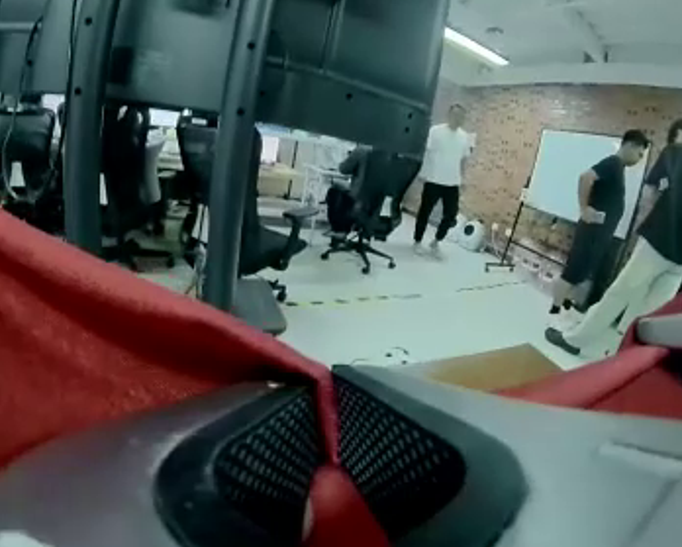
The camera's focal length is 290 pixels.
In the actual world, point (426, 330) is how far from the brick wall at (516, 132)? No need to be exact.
3.2 metres
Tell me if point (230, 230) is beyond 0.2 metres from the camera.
yes
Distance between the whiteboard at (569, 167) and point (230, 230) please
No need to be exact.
3.3 metres
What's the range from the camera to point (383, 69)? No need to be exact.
0.5 metres
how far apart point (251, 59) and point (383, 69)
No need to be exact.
0.3 metres
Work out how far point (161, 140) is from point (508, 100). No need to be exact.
4.2 metres
